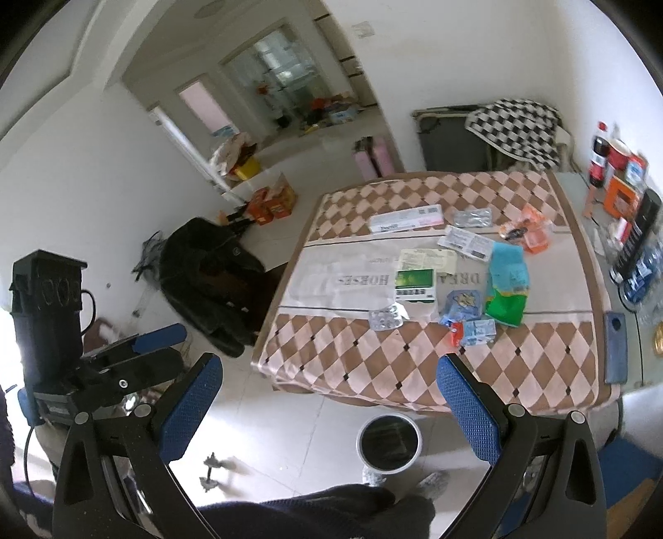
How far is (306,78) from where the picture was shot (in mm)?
3085

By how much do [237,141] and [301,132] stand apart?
1197 millimetres

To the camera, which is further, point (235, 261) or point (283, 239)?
point (283, 239)

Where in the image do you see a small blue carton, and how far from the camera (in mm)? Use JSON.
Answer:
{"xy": [479, 332], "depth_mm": 433}

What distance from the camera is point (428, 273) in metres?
0.544

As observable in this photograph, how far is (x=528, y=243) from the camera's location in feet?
1.538

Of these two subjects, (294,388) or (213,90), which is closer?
(294,388)

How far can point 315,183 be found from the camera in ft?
8.594

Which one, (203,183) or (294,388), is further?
(203,183)

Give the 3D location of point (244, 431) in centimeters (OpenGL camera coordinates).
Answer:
(-54.6, -93.1, -132.8)

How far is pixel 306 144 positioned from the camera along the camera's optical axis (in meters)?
3.468

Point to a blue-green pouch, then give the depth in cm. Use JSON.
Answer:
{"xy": [507, 290], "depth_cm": 43.8}

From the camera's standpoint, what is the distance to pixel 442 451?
33.80 inches

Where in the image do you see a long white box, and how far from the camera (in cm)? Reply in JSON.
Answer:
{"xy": [405, 219], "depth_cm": 69.8}

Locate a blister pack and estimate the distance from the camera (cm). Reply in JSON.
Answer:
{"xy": [385, 319], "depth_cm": 56.5}

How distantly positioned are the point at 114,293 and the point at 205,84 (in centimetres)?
362.8

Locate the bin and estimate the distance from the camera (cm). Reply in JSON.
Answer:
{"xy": [389, 443], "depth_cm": 88.8}

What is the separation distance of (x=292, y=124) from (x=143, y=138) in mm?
3273

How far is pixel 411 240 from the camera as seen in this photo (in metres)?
0.658

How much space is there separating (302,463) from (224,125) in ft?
15.158

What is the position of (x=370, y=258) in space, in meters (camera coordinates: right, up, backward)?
(0.105, 0.065, -0.688)

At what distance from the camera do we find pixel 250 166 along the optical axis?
11.372 ft

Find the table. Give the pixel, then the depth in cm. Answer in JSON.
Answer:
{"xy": [476, 364], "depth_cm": 41.4}
